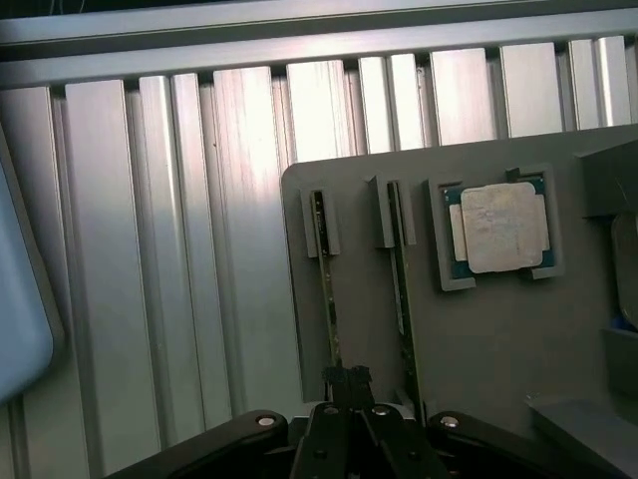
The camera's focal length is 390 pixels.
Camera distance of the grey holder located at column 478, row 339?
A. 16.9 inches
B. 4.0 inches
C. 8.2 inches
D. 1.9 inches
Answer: C
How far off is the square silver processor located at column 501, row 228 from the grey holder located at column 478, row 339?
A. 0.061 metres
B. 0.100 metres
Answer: A
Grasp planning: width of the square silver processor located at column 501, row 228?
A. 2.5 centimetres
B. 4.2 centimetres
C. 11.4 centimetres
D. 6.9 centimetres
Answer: B
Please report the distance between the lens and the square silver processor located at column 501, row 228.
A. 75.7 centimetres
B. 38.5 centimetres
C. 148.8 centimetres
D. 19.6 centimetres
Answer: D
